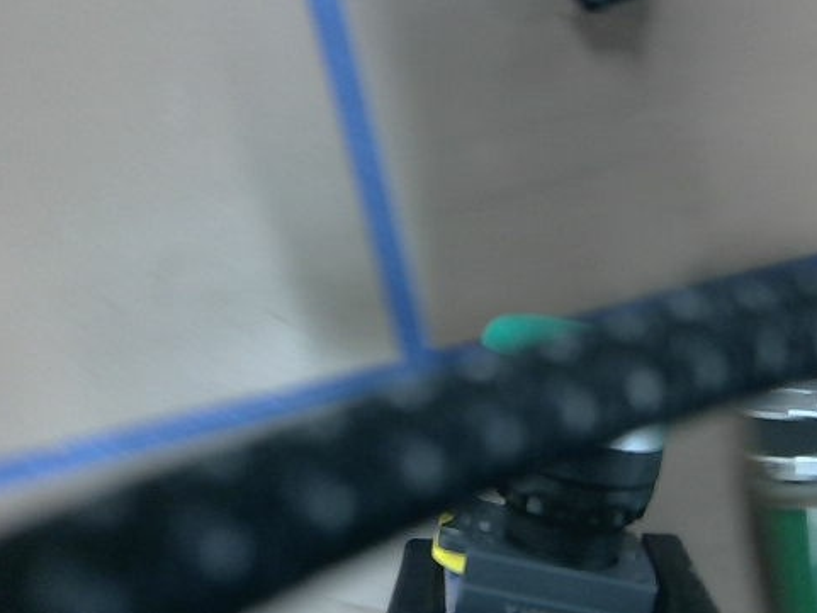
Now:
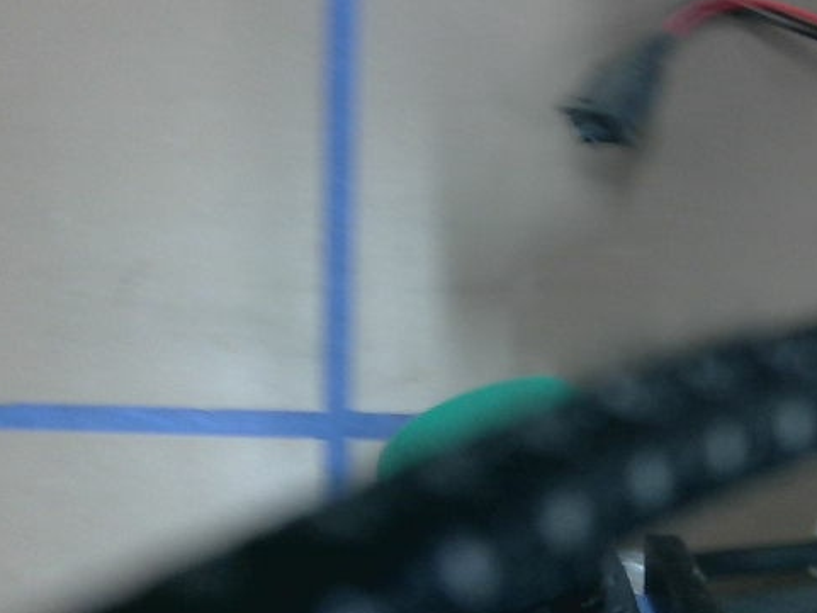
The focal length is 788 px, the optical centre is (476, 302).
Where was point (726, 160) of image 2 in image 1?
[723, 0]
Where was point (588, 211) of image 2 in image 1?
[608, 84]
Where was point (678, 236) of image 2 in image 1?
[699, 86]
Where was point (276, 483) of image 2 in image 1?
hidden
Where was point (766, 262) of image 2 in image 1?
[788, 89]
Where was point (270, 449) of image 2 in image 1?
hidden
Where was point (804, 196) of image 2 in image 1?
[804, 16]
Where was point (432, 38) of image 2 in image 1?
out of view
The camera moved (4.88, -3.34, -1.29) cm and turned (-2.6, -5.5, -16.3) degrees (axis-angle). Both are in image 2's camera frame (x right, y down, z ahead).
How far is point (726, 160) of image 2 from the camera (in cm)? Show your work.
Match in image 1: (723, 0)
Lens distortion: small
Without the rotation = (723, 0) rotated by (2.6, 5.5, 16.3) degrees = (899, 43)
Disparity in x = 899 − 726 = 173 px
Pixels from centre = 899 − 476 = 423 px
Depth = (focal length × move right − pixels from centre × move ahead) ÷ disparity = (788 × 4.88 − 423 × (-1.29)) ÷ 173 = (3845.44 − (-545.67)) ÷ 173 = 4391.11 ÷ 173 = 25.4 cm
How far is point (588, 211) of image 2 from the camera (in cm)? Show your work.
Match in image 1: (608, 84)
Lens distortion: small
Without the rotation = (608, 84) rotated by (2.6, 5.5, 16.3) degrees = (752, 98)
Disparity in x = 752 − 588 = 164 px
Pixels from centre = 752 − 476 = 276 px
Depth = (focal length × move right − pixels from centre × move ahead) ÷ disparity = (788 × 4.88 − 276 × (-1.29)) ÷ 164 = (3845.44 − (-356.04)) ÷ 164 = 4201.48 ÷ 164 = 25.6 cm
